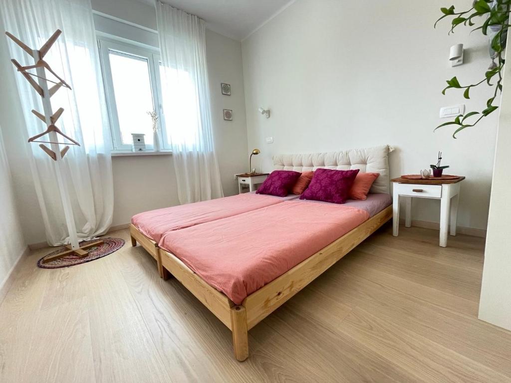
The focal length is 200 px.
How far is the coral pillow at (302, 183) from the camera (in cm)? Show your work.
Edges: (309, 171), (295, 194)
Actual size: about 35.9 cm
Size in the image = sqrt((309 - 295)^2 + (194 - 171)^2) = 27 px
Distance = focal length * actual size / size in the image = 200 * 35.9 / 27 = 265.9 cm
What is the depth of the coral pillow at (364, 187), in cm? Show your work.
Edges: (369, 172), (354, 199)
Actual size: about 33.1 cm
Size in the image = sqrt((369 - 354)^2 + (199 - 172)^2) = 31 px
Distance = focal length * actual size / size in the image = 200 * 33.1 / 31 = 213.5 cm
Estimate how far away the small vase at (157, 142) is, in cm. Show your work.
Edges: (155, 131), (157, 151)
Actual size: about 29.6 cm
Size in the image = sqrt((157 - 155)^2 + (151 - 131)^2) = 20 px
Distance = focal length * actual size / size in the image = 200 * 29.6 / 20 = 296.0 cm
